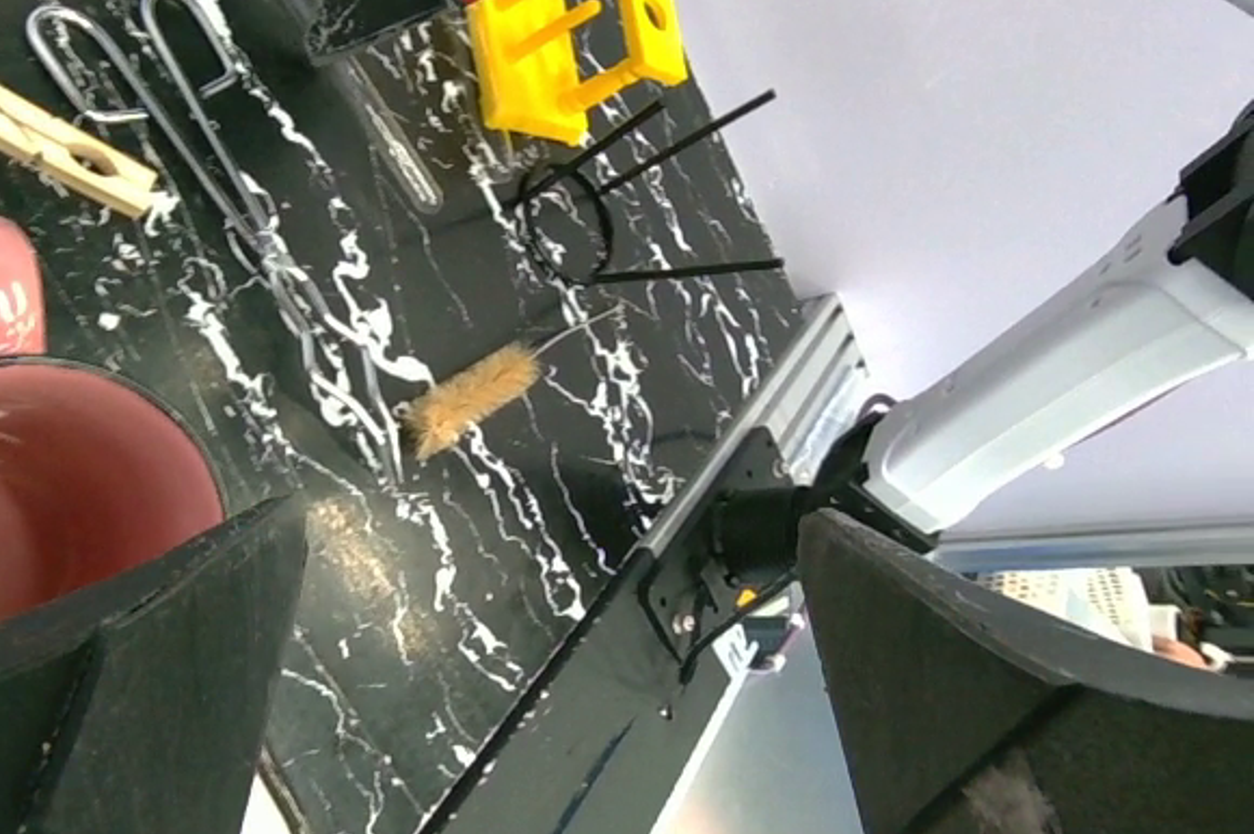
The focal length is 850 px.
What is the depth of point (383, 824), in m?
0.370
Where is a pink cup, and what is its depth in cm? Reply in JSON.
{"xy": [31, 478], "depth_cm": 27.0}
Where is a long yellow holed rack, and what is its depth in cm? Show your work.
Location: (535, 93)
Edges: (471, 39), (673, 1)
Apparent size = sqrt((673 - 471)**2 + (39 - 1)**2) = 206 px
True size ~ 11.7 cm
Distance from the camera = focal length * true size / apparent size = 850 * 11.7 / 206 = 48.3 cm
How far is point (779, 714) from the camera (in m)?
0.605
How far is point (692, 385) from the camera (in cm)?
59.7
